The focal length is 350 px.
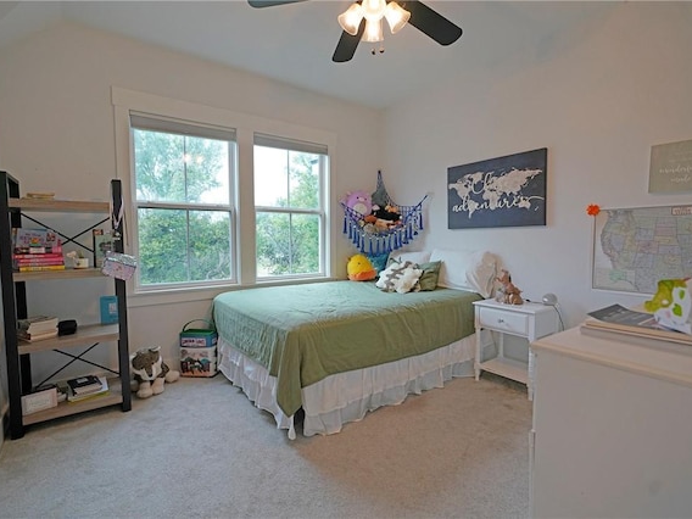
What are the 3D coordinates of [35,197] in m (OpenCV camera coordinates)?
(-1.86, -0.37, 2.08)

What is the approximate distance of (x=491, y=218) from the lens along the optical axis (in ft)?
10.5

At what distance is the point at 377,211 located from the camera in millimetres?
4004

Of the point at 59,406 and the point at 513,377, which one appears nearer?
the point at 59,406

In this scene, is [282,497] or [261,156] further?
[261,156]

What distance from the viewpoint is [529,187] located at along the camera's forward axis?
9.59 ft

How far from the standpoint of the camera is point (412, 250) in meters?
3.96

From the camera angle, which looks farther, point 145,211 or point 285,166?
point 285,166

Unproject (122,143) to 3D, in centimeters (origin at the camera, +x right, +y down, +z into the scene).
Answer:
(-174, -90, 271)

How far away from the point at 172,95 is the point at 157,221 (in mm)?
1048

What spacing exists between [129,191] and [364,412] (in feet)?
7.94

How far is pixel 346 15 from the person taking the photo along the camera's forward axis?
1.90m

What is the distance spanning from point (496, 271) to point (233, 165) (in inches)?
101

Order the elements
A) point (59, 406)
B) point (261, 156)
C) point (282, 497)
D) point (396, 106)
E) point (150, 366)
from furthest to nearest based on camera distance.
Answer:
1. point (396, 106)
2. point (261, 156)
3. point (150, 366)
4. point (59, 406)
5. point (282, 497)

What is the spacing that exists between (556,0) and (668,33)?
2.28ft

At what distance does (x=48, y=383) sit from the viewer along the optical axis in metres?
2.46

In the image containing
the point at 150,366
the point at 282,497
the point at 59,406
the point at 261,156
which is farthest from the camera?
the point at 261,156

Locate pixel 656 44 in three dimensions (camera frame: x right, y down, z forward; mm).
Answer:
(1956, -1359, 2290)

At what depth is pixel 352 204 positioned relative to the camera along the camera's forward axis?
393 cm

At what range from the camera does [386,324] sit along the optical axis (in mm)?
2330

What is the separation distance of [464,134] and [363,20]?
5.55ft

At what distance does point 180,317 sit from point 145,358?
20.5 inches

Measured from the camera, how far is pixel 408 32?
8.81ft
